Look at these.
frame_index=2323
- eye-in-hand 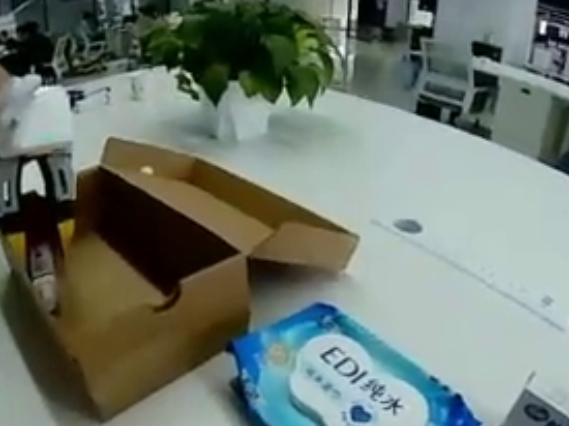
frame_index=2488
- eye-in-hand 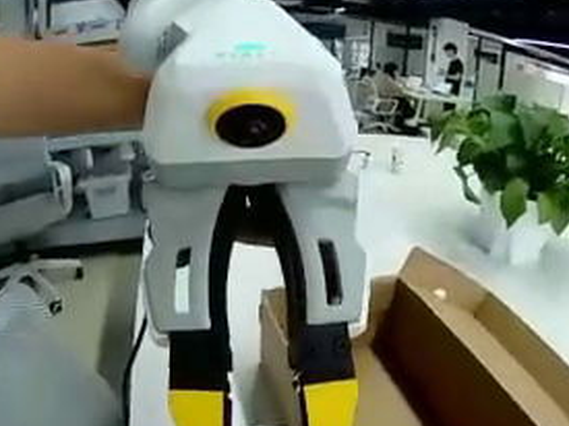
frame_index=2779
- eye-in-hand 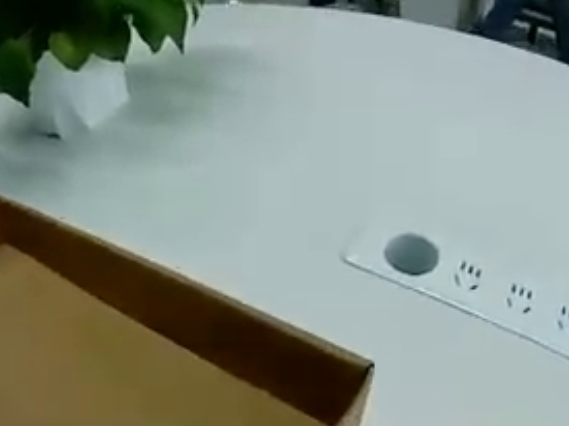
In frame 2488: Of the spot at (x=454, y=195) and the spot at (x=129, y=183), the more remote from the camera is the spot at (x=129, y=183).
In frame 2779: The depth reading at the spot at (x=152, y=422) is 162 millimeters.
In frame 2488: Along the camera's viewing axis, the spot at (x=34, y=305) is 314 millimeters out.
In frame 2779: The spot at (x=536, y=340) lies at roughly 248 millimeters from the camera.
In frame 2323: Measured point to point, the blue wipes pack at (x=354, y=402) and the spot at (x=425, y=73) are 3467 millimeters apart.
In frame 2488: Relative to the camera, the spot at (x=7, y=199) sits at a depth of 1907 millimeters.
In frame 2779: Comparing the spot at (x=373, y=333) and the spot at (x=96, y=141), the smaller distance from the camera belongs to the spot at (x=373, y=333).
